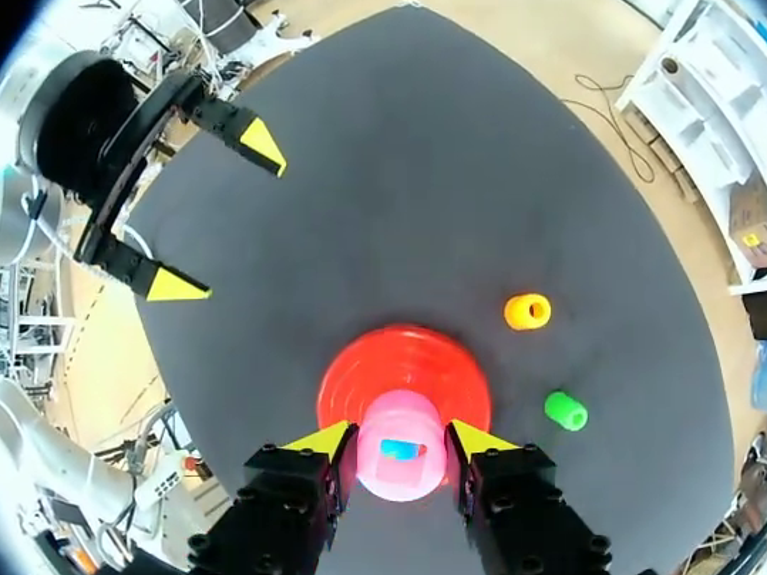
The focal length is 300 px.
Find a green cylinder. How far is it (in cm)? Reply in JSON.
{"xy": [564, 410], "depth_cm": 23.9}
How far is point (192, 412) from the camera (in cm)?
31.8
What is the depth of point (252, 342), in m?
0.310
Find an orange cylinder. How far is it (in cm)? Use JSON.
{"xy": [530, 310], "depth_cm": 24.6}
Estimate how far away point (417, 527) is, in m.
0.285
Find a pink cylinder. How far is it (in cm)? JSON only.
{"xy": [416, 426], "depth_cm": 10.2}
